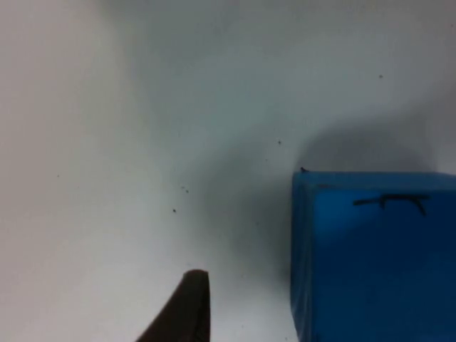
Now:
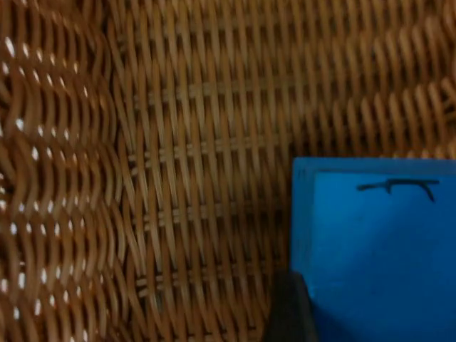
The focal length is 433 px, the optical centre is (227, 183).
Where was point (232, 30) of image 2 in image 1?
out of view
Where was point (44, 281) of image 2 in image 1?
out of view
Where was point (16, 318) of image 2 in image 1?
out of view
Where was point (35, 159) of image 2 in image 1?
out of view
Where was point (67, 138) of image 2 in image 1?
out of view
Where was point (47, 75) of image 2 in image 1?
out of view
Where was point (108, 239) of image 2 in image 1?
out of view
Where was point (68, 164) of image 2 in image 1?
out of view
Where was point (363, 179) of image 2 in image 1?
moved
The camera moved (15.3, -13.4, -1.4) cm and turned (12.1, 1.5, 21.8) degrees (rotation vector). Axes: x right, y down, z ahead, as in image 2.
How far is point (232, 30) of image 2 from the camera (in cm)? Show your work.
Match in image 1: out of view, so can't triangulate
Depth by eye: about 17.3 cm
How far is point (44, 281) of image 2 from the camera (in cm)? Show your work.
Match in image 1: out of view, so can't triangulate
Depth by eye: about 12.5 cm
